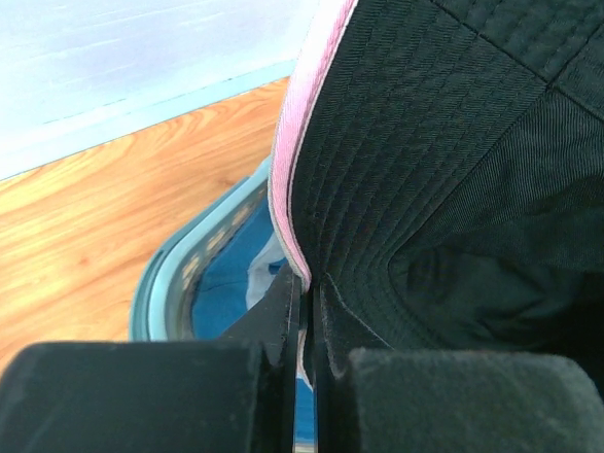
distance from camera to the spot at (73, 303) (millimetres)	333
the spot at (34, 109) z distance from camera (millimetres)	346
distance between the spot at (73, 303) and the spot at (34, 109) (millimetres)	169
estimated 3D distance, the spot at (52, 7) to the spot at (55, 51) (millimetres)	40
excess range of the spot at (55, 51) relative to the spot at (144, 287) (millimetres)	117
deeper of the spot at (102, 310) and the spot at (31, 404)	spot at (102, 310)
the spot at (102, 310)–the spot at (144, 287) distance (millimetres)	177
distance camera to the spot at (52, 7) (millimetres)	278
